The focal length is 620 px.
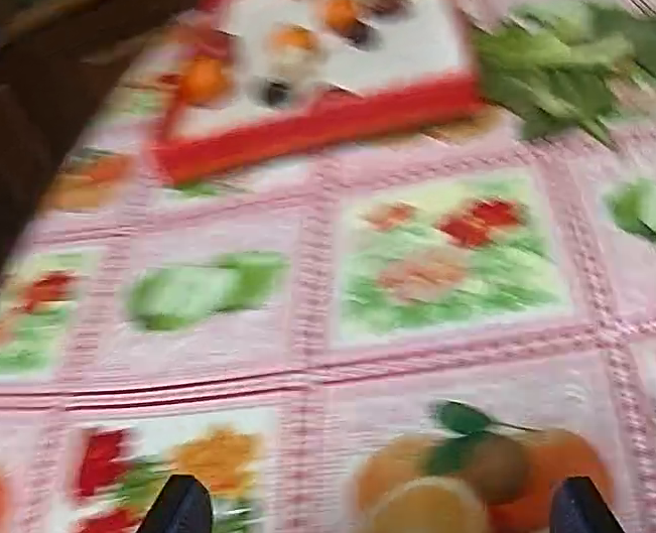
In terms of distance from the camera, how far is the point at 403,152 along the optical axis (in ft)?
1.120

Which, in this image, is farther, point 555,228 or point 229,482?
point 555,228

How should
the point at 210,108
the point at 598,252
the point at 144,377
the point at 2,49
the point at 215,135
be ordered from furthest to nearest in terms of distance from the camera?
the point at 2,49
the point at 210,108
the point at 215,135
the point at 144,377
the point at 598,252

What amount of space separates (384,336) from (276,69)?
22.8 cm

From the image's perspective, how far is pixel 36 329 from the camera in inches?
12.34

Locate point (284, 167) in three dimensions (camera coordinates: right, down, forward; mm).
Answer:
(-26, -58, 364)

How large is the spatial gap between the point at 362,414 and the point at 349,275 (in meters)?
0.075

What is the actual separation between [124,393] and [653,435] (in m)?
0.221

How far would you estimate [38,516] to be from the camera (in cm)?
23.0

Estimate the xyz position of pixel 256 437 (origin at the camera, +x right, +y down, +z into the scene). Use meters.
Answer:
(-0.028, 0.066, 0.234)

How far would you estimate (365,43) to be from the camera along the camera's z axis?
1.430ft

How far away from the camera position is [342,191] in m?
0.331

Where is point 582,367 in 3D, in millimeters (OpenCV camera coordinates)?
(94, 36, 214)

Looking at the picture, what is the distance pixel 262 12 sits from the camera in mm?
541

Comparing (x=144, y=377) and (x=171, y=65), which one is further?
(x=171, y=65)

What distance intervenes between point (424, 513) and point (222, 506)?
0.248 feet

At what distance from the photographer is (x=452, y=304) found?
25.4 cm

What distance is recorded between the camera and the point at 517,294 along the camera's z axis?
0.248 metres

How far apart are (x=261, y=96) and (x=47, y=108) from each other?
1109 millimetres

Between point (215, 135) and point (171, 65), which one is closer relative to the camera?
point (215, 135)

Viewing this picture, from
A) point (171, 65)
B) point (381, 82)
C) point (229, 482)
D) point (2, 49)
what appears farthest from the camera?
point (2, 49)

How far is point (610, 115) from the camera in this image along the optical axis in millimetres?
317

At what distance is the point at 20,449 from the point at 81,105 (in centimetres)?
122.0
